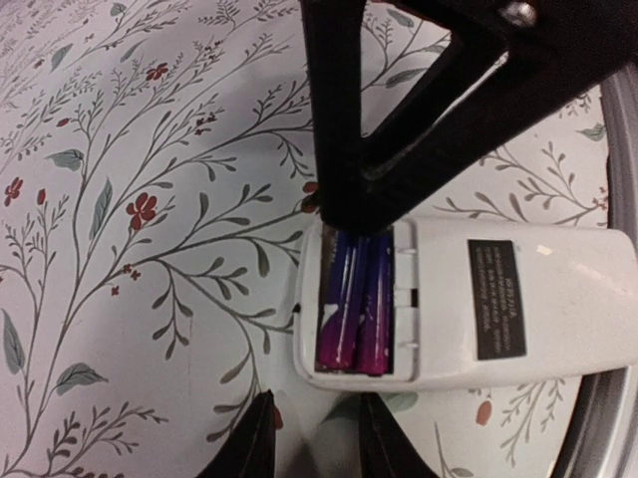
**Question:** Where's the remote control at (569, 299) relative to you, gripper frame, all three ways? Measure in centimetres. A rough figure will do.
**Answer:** 8 centimeters to the right; 3 centimeters up; 1 centimeter forward

